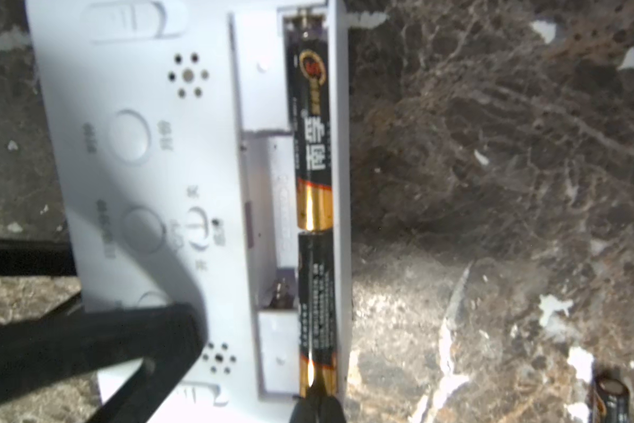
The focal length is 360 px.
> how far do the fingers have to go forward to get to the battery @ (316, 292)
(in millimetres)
11mm
